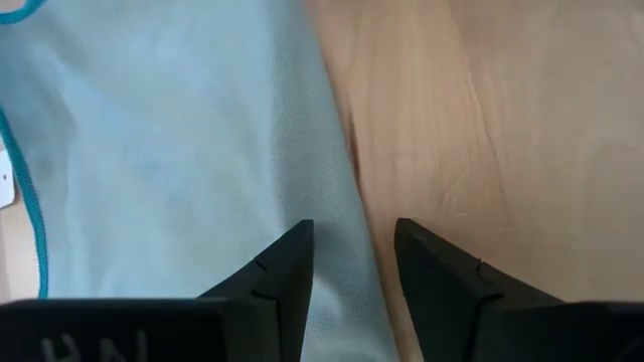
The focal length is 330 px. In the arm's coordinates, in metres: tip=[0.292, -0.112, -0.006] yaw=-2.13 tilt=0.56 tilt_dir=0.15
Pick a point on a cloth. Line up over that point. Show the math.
Cloth: pixel (171, 130)
Where the gripper would land: (355, 240)
Error right in the image ≈ -0.078 m
Error up in the image ≈ 0.043 m
Image right, in the arm's axes = (cos(yaw), sin(yaw)) = (cos(-2.13), sin(-2.13)) = (-0.531, -0.848)
Image up, in the arm's axes = (-sin(yaw), cos(yaw)) = (0.848, -0.531)
Move = error right · image right + error up · image up = -0.078 · (-0.531, -0.848) + 0.043 · (0.848, -0.531) = (0.078, 0.043) m
New position = tip + move = (0.292, -0.112) + (0.078, 0.043) = (0.370, -0.069) m
Distance to move = √(0.078² + 0.043²) = 0.089 m
Lined up to begin with (within 0.02 m)? 0.089 ≥ 0.02, so no
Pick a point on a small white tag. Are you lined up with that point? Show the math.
Small white tag: pixel (7, 191)
Where the gripper would land: (355, 240)
Error right in the image ≈ -0.212 m
Error up in the image ≈ 0.021 m
Image right, in the arm's axes = (cos(yaw), sin(yaw)) = (cos(-2.13), sin(-2.13)) = (-0.531, -0.848)
Image up, in the arm's axes = (-sin(yaw), cos(yaw)) = (0.848, -0.531)
Move = error right · image right + error up · image up = -0.212 · (-0.531, -0.848) + 0.021 · (0.848, -0.531) = (0.130, 0.169) m
New position = tip + move = (0.292, -0.112) + (0.130, 0.169) = (0.422, 0.057) m
Distance to move = √(0.130² + 0.169²) = 0.213 m
Lined up (within 0.02 m)? 0.213 ≥ 0.02, so no
